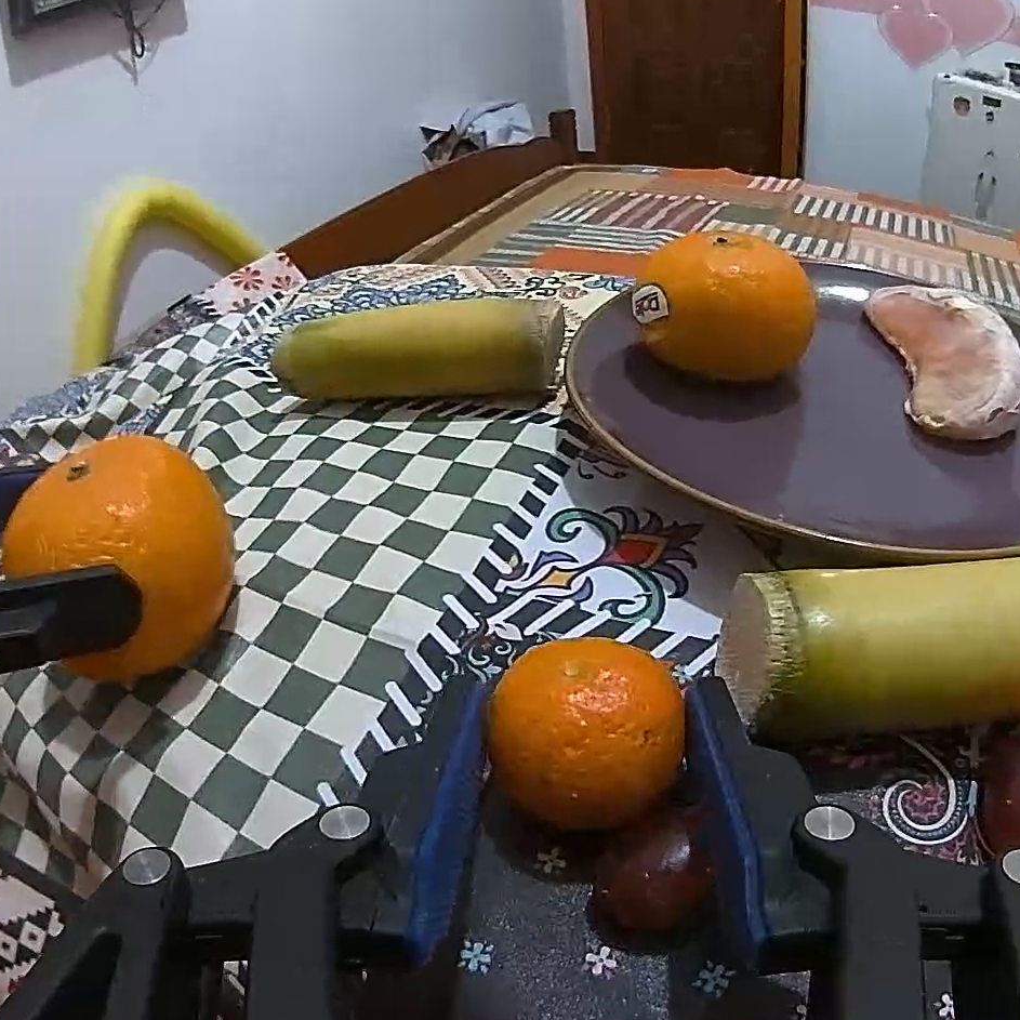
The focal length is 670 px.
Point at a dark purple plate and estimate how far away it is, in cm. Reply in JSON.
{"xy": [826, 458], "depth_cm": 19.2}
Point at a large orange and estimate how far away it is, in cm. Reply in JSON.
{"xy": [118, 555], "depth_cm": 12.2}
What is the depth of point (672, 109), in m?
2.302
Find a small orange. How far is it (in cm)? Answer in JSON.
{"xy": [586, 730], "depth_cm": 10.6}
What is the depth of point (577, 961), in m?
0.101
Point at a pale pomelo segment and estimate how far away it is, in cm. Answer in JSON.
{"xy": [961, 365], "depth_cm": 19.9}
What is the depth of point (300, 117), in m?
1.263
